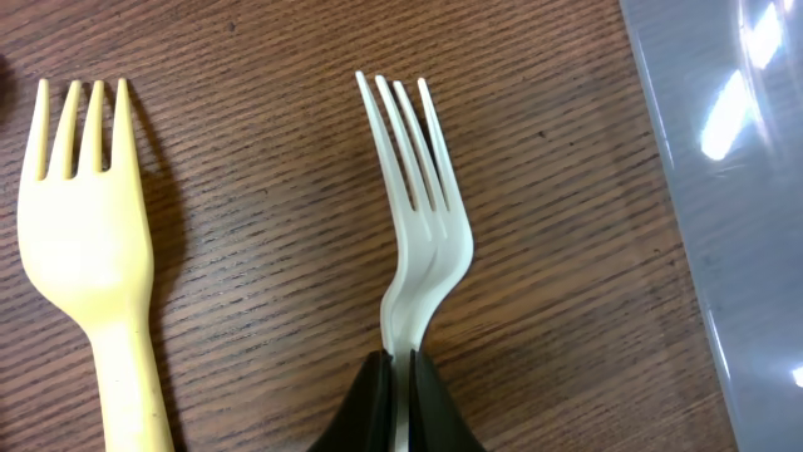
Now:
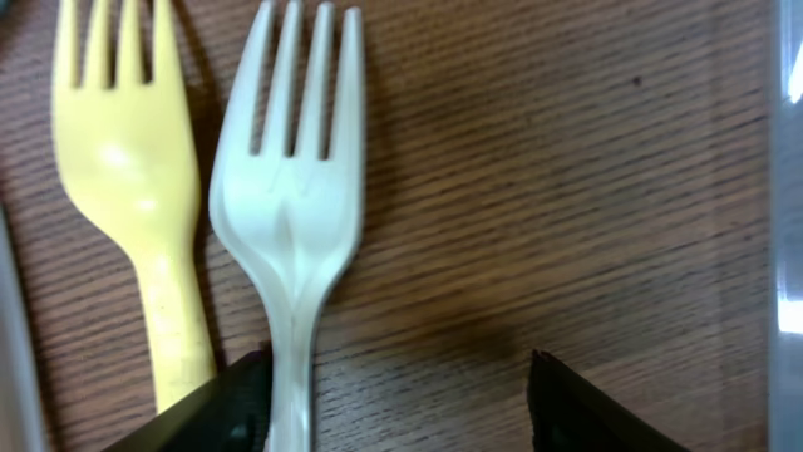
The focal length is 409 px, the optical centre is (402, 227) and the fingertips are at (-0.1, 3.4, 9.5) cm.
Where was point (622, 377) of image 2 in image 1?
[585, 414]
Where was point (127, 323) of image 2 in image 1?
[82, 403]
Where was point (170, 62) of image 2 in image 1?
[126, 150]
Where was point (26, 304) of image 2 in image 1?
out of view
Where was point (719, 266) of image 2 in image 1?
[652, 292]
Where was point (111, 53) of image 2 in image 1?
[74, 148]
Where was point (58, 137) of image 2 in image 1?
[20, 227]
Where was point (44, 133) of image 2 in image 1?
[12, 224]
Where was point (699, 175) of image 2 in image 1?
[614, 209]
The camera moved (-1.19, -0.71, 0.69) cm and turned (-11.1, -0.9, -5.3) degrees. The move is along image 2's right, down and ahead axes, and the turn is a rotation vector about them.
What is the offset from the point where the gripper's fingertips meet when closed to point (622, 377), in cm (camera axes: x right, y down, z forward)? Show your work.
Same point in image 1: (585, 414)
Lens distortion: small
Corrected for the turn = (585, 414) rotated by (11.1, 0.9, 5.3) degrees = (566, 341)
Shift in x = 566 - 622 = -56 px
Pixels from centre = 566 - 402 = 164 px
Depth = (focal length · move right - pixels from centre · move ahead) / shift = (409 · (-1.19) - 164 · 0.69) / (-56) = (-486.71 - 113.16) / (-56) = -599.87 / (-56) = 10.7 cm
Right of the camera = (x - centre x) · depth / focal length = (622 - 402) · 10.7 / 409 = 5.8 cm
Down from the camera = (y - centre y) · depth / focal length = (377 - 227) · 10.7 / 409 = 3.9 cm
From the fingertips = (right, down, depth) - fingertips = (5.8, 3.9, 10.7) - (-0.1, 3.4, 9.5) = (5.9, 0.5, 1.2) cm
Would the fingertips close on that exact spot? no
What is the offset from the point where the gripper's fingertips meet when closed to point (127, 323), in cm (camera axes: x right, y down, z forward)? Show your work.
Same point in image 1: (82, 403)
Lens distortion: small
Corrected for the turn = (82, 403) rotated by (11.1, 0.9, 5.3) degrees = (99, 287)
Shift in y = 287 - 323 = -36 px
Pixels from centre = 287 - 227 = 60 px
Depth = (focal length · move down - pixels from centre · move ahead) / shift = (409 · (-0.71) - 60 · 0.69) / (-36) = (-290.39 - 41.4) / (-36) = -331.79 / (-36) = 9.2 cm
Right of the camera = (x - centre x) · depth / focal length = (127 - 402) · 9.2 / 409 = -6.2 cm
Down from the camera = (y - centre y) · depth / focal length = (323 - 227) · 9.2 / 409 = 2.2 cm
From the fingertips = (right, down, depth) - fingertips = (-6.2, 2.2, 9.2) - (-0.1, 3.4, 9.5) = (-6.1, -1.2, -0.3) cm
Would the fingertips close on that exact spot? no
